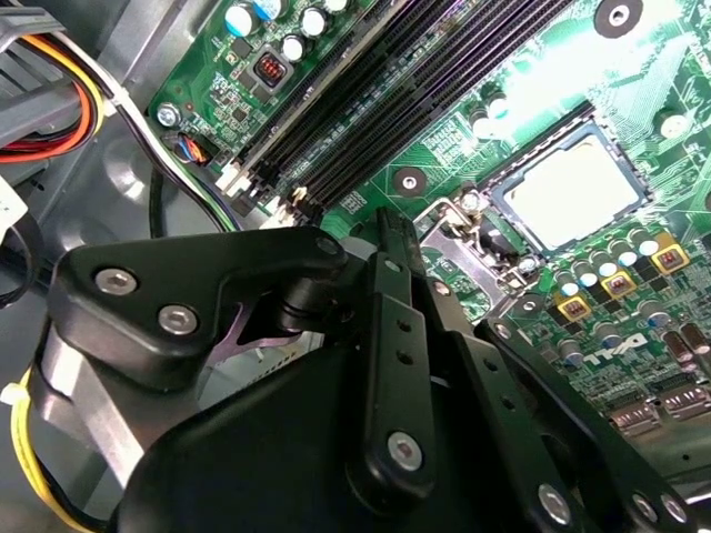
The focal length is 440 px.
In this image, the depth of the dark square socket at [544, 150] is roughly 0.141 meters.
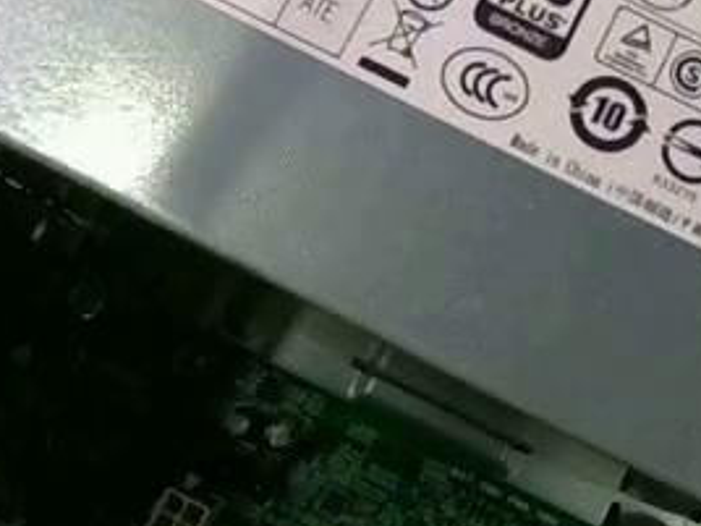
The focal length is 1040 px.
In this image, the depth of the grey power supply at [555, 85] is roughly 0.090 meters.
